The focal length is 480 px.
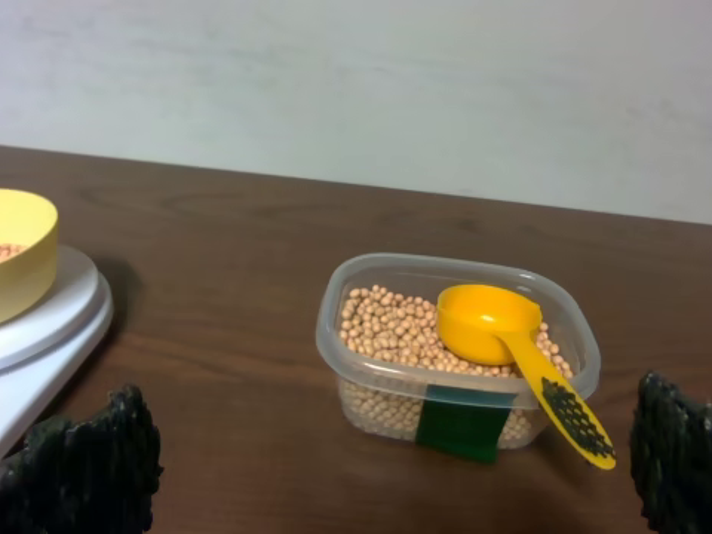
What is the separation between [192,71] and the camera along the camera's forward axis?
22.06 inches

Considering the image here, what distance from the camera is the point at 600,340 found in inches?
15.24

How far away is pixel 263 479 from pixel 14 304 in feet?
0.580

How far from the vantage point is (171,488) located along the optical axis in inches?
10.13

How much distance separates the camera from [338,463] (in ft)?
0.906

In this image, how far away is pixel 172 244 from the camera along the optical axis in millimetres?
465

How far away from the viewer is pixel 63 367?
0.295m

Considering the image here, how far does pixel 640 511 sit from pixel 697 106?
498 millimetres

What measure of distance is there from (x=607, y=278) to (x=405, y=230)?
214 mm

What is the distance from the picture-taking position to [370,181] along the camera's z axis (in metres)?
0.616

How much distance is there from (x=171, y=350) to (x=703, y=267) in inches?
21.56

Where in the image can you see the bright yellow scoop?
(500, 334)

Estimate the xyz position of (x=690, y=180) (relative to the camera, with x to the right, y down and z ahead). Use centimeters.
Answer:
(42.9, -11.1, 58.8)

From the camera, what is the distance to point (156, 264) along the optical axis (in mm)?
431

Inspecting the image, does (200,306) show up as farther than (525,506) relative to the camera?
Yes

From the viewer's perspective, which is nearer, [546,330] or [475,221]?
[546,330]

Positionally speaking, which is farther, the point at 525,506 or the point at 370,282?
the point at 370,282

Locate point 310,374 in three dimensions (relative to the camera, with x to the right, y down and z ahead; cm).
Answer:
(-3.0, 7.4, 33.4)
